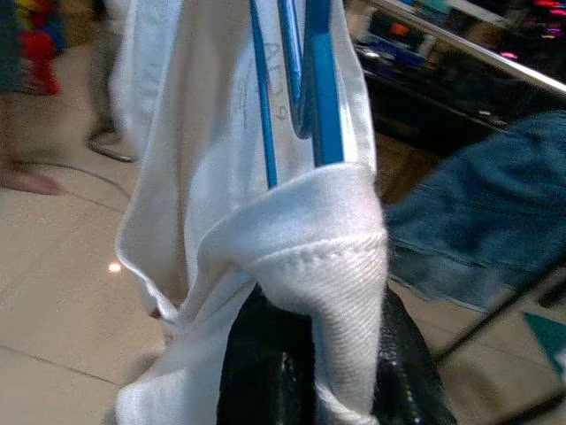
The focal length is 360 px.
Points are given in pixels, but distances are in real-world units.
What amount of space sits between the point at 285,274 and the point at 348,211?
0.57 inches

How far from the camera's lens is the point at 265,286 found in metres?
0.061

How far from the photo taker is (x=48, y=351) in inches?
36.44

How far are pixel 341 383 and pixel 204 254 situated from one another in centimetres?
4.7

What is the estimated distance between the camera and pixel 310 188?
5.9 cm

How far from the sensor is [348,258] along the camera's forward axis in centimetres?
5.5

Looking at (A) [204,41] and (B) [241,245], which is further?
(A) [204,41]

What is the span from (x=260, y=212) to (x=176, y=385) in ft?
0.243

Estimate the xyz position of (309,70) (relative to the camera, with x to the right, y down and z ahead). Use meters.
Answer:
(0.005, -0.026, 0.067)

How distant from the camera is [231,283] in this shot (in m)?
0.099

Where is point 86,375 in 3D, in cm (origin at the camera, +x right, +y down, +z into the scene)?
(-51.0, 42.6, 91.2)

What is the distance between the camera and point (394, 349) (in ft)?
0.202

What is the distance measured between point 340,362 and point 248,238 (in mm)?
26

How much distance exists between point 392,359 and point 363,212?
26mm

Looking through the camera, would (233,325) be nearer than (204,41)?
Yes

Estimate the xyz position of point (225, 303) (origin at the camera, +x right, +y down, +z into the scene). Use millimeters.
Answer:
(-17, 27, 104)

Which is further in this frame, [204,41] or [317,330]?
[204,41]

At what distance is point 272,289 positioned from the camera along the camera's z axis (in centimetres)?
6.0

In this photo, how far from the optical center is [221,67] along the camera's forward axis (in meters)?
0.188

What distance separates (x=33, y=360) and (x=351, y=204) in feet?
3.709

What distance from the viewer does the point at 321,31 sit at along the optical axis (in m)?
0.066
